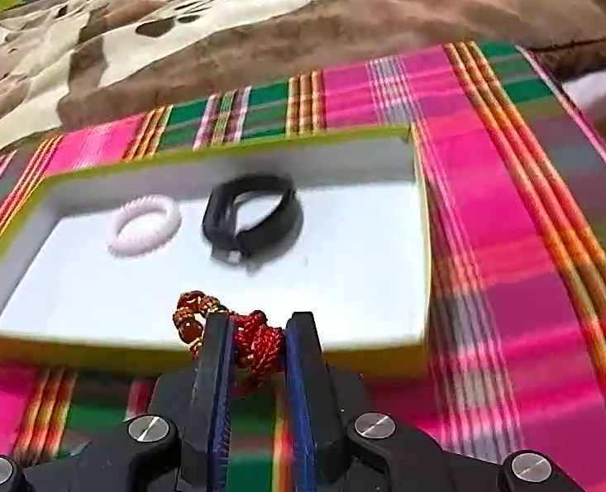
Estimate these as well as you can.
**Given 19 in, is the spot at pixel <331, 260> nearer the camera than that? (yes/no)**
Yes.

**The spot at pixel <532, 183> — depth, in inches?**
11.1

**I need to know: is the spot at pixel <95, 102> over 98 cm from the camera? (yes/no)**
No.

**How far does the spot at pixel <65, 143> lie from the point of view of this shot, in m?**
0.469

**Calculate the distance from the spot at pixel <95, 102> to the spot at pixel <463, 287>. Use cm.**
59.8

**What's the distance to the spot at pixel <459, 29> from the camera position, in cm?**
54.8

